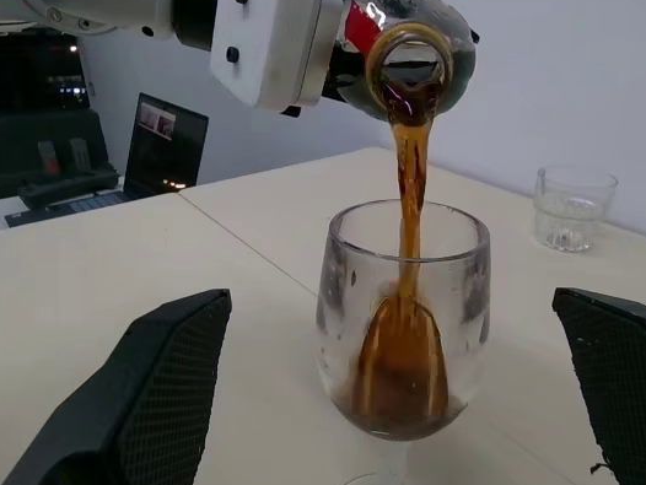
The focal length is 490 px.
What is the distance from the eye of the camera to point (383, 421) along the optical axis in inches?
7.28

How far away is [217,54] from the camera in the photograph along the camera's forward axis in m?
0.187

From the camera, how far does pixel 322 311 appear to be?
195 millimetres

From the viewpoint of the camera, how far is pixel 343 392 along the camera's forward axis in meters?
0.190

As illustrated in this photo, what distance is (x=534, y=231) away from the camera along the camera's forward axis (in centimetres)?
59.3

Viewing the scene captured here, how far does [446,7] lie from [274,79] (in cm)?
6.8

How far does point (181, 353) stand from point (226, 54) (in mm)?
137

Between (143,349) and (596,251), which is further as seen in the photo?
(596,251)

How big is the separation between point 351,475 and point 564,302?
23.7 centimetres

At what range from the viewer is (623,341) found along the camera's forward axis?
3.02 inches

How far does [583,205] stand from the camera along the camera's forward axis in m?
0.542

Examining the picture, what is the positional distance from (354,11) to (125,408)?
0.153 metres

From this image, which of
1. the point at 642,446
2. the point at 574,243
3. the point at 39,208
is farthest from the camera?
the point at 39,208

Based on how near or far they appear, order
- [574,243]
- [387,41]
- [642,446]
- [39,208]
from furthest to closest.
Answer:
[39,208]
[574,243]
[387,41]
[642,446]

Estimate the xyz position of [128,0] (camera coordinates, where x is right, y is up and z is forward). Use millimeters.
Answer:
(-83, 104, 215)

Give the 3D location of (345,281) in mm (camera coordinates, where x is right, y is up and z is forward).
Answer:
(9, -14, 177)

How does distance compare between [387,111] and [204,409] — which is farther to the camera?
[387,111]

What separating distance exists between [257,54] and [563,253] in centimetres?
50.0

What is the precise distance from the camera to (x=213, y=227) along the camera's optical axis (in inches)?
24.62

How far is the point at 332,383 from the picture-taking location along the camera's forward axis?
196mm

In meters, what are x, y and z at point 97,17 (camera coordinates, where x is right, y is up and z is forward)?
(-0.099, 0.099, 0.221)
